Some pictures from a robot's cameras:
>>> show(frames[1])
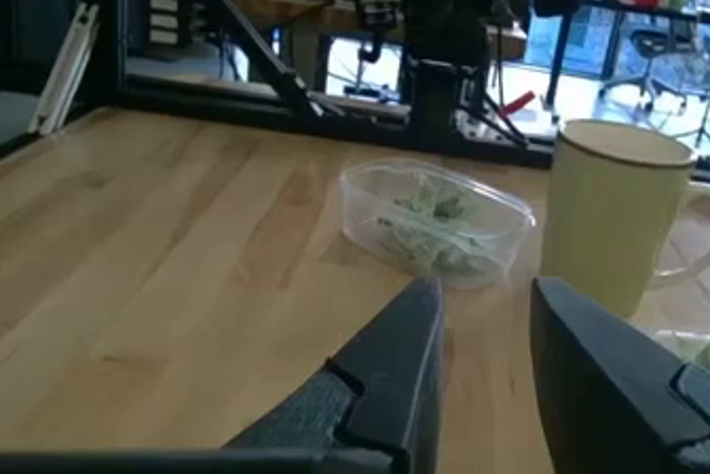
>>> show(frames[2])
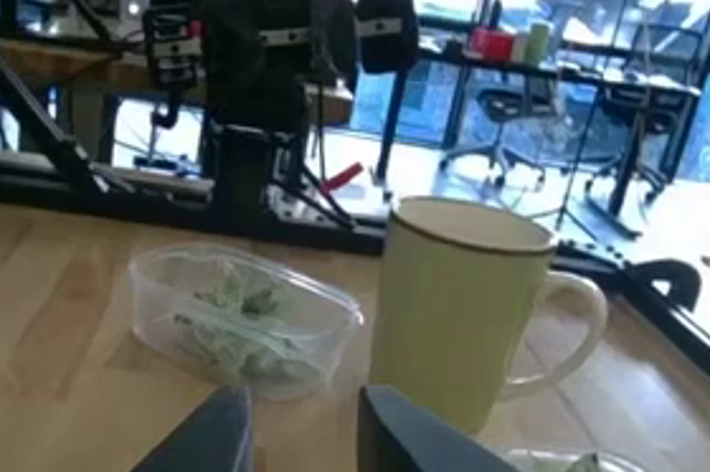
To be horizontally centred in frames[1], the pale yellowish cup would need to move left.
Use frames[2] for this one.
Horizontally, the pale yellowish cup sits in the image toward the right.
